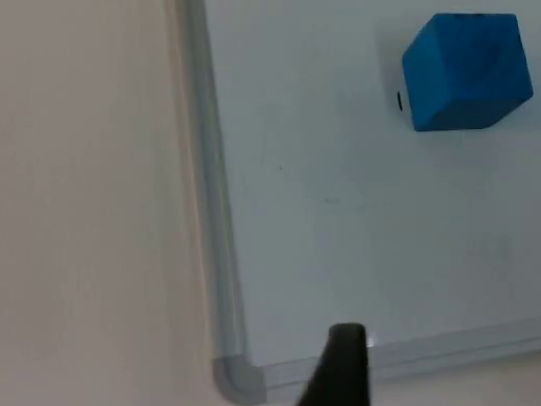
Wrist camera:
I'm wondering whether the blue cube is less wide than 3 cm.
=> no
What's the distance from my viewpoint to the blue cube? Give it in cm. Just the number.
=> 33.0
